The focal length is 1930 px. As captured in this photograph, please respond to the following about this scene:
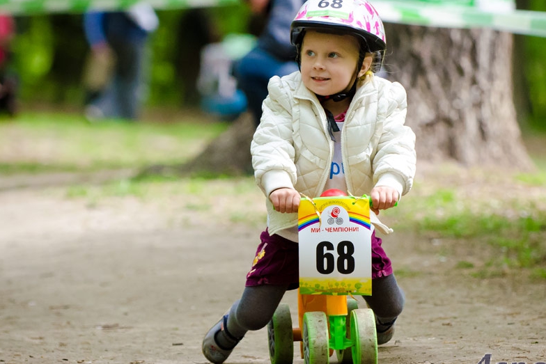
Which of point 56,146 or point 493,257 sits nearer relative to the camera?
point 493,257

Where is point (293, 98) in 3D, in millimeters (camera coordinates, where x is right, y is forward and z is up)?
(85, 8014, 347)

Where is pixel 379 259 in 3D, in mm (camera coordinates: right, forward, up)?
(443, 7997, -321)

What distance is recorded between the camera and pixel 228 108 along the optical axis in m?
29.2

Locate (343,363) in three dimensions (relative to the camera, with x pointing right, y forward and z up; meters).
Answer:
(0.31, 8.53, -0.80)

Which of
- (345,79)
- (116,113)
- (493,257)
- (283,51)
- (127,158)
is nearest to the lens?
(345,79)

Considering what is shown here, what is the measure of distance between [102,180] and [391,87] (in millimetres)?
10429

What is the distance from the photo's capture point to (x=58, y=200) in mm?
16306

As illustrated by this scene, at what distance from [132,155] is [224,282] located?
10829mm

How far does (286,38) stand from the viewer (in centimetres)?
1546

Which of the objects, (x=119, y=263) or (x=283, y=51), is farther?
(x=283, y=51)

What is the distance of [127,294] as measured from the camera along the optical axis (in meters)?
11.3

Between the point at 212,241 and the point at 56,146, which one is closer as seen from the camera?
the point at 212,241

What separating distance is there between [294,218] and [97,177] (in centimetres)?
1132

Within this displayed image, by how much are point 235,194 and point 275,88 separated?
7.72 meters

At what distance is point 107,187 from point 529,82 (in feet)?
42.2

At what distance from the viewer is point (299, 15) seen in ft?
26.0

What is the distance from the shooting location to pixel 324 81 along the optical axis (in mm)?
7922

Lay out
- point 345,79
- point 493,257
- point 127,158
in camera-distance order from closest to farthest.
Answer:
point 345,79 < point 493,257 < point 127,158

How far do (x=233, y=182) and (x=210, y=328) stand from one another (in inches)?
304

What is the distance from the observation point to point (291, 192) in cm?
744

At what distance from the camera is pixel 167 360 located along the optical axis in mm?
8713

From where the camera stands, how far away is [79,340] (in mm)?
9406
